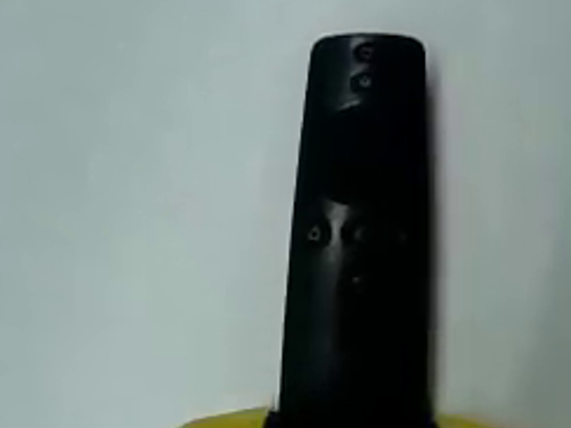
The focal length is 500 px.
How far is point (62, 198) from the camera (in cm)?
15.0
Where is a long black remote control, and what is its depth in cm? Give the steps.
Location: (358, 269)
Edge pixels: (287, 293), (431, 293)
Apparent size = 431 - 287 = 144 px
Physical size ≈ 3.5 cm
Depth = focal length · physical size / apparent size = 500 · 3.5 / 144 = 12.2 cm
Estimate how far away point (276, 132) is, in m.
0.158
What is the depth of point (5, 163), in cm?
15.6
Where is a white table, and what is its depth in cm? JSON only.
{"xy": [50, 151], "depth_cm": 15.8}
